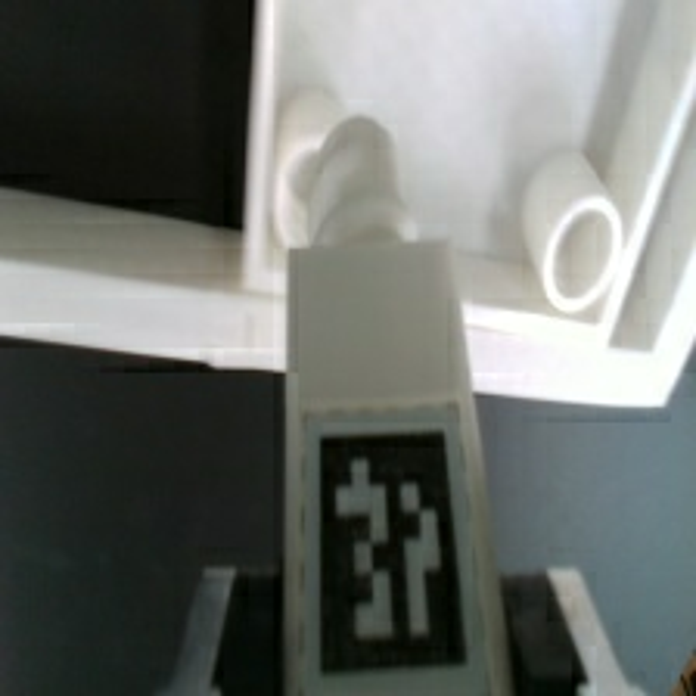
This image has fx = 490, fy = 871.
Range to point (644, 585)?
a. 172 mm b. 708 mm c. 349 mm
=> c. 349 mm
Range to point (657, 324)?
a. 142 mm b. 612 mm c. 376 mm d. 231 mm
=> d. 231 mm
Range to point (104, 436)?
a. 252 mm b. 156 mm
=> a. 252 mm
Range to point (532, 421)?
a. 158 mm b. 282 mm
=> b. 282 mm
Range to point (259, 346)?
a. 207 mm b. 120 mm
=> a. 207 mm
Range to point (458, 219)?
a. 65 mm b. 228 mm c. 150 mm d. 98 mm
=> b. 228 mm
